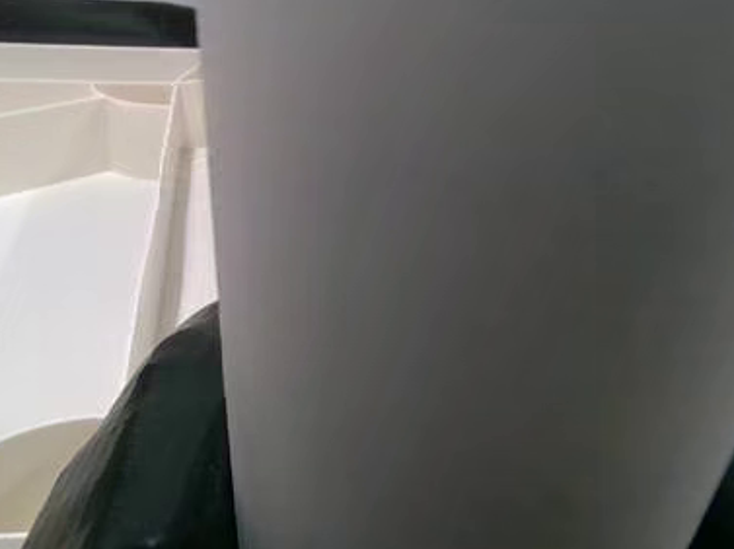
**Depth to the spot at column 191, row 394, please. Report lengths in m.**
The depth is 0.064 m.

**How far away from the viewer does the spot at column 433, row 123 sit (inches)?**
Approximately 2.0 in.

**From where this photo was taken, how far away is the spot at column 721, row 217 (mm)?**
That's 53 mm.

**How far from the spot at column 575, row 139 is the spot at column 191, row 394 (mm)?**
36 mm or so.

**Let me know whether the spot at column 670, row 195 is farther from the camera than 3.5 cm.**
yes

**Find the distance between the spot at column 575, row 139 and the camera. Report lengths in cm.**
The camera is 5.0 cm from the spot at column 575, row 139.

